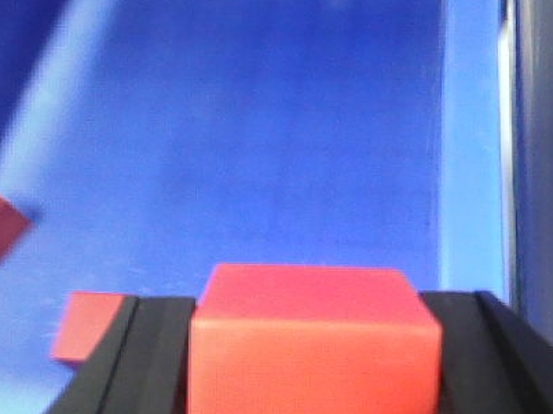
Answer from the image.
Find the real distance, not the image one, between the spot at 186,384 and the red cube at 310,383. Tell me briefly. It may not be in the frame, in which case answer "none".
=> Roughly 17 mm.
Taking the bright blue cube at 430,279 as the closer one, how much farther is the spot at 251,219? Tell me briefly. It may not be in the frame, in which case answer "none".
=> none
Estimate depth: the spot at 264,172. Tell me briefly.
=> Maybe 404 mm.
